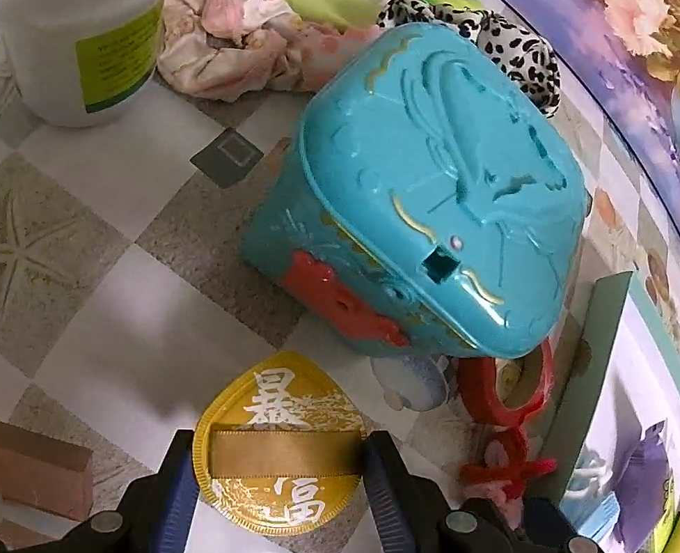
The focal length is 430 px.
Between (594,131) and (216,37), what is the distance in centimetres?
31.0

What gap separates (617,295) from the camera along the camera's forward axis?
0.22 metres

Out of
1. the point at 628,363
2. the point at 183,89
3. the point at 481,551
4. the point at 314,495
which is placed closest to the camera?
the point at 481,551

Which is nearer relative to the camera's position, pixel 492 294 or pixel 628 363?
pixel 492 294

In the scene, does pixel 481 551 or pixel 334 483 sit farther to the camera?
pixel 334 483

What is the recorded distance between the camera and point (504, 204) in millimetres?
95

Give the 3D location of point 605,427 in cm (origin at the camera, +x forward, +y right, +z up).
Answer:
(22.9, 17.9, -9.0)

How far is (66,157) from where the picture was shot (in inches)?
5.29

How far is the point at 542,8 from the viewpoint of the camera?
296 mm

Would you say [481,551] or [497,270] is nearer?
[481,551]

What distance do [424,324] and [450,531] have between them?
1.94 inches

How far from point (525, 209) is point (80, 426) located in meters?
0.15

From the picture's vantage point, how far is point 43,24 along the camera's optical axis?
8.2cm

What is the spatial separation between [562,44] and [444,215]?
35.5 cm

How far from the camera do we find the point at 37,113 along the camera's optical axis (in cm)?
12.5

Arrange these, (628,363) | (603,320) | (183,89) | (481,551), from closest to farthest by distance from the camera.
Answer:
(481,551)
(183,89)
(603,320)
(628,363)

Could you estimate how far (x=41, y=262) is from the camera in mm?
123

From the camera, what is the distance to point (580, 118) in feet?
0.99

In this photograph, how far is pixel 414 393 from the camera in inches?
6.88

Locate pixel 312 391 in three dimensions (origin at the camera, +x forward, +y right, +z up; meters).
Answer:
(0.114, -0.007, -0.031)

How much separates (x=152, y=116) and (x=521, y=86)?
0.16 meters

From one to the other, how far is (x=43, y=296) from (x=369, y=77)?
0.12 m

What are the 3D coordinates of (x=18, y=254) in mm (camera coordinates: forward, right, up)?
(119, -111, 12)
